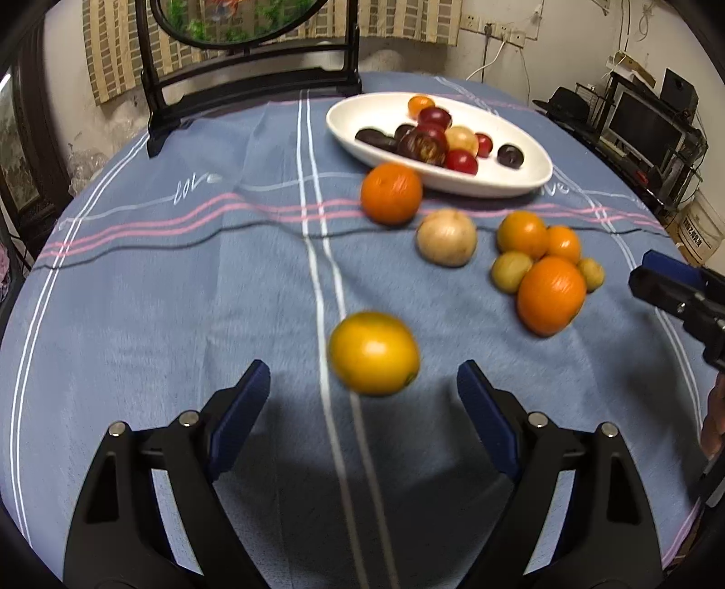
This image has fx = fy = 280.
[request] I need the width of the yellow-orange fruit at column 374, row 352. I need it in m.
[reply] 0.039 m
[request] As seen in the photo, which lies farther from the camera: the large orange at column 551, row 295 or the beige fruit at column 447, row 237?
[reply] The beige fruit
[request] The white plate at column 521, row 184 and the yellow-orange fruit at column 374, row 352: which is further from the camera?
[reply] The white plate
